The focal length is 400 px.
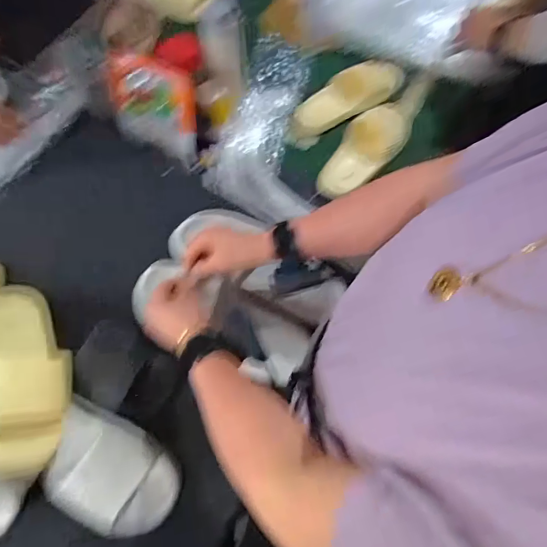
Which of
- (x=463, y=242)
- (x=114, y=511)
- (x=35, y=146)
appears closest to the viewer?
(x=463, y=242)

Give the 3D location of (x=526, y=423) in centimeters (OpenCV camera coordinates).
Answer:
(10.9, 6.5, 17.5)

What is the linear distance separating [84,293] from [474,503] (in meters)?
1.01

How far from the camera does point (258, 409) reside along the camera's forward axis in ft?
1.30

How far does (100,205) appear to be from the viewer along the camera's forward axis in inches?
34.43

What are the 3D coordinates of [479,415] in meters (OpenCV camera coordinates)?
(0.098, 0.068, 0.193)

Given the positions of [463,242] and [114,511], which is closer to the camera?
[463,242]

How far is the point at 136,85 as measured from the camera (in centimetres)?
72.3

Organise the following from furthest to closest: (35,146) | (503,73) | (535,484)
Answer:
(503,73) > (35,146) > (535,484)

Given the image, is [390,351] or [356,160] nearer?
[390,351]

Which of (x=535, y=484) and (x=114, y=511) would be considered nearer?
(x=535, y=484)

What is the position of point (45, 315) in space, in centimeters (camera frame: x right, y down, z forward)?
(-32.5, 6.0, 57.6)

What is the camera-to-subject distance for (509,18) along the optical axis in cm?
74.4

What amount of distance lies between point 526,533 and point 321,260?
395mm

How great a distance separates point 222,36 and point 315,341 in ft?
1.85

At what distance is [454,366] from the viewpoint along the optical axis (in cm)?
21.7

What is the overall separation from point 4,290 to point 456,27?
101.1cm

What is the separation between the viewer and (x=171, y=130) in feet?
2.52

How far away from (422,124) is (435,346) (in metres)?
0.74

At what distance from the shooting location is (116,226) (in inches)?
36.54

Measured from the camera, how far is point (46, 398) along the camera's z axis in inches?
19.84

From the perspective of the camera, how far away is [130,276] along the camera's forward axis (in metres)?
1.03

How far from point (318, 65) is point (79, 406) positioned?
0.85 metres
